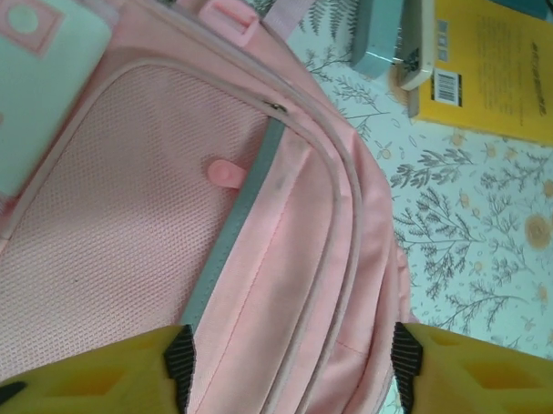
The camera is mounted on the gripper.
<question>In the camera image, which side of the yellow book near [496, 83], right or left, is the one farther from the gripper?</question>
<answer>right</answer>
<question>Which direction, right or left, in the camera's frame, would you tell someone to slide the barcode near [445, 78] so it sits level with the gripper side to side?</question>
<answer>left</answer>
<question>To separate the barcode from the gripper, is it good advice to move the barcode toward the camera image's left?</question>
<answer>no</answer>
